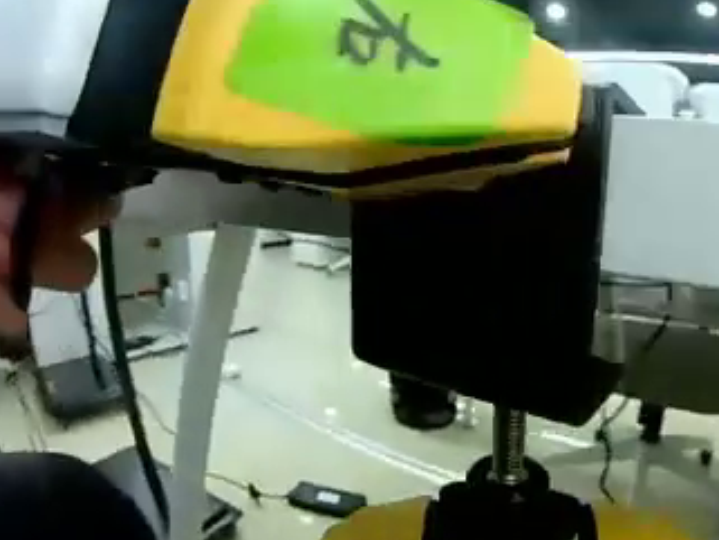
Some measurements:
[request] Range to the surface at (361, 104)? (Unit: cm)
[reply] 4.6 cm.
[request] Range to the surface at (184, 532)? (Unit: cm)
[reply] 71.4 cm.
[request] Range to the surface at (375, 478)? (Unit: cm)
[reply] 117.5 cm.
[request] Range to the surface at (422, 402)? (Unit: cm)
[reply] 144.7 cm.
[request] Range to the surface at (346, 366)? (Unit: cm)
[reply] 198.9 cm.
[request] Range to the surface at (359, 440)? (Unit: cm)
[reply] 138.4 cm.
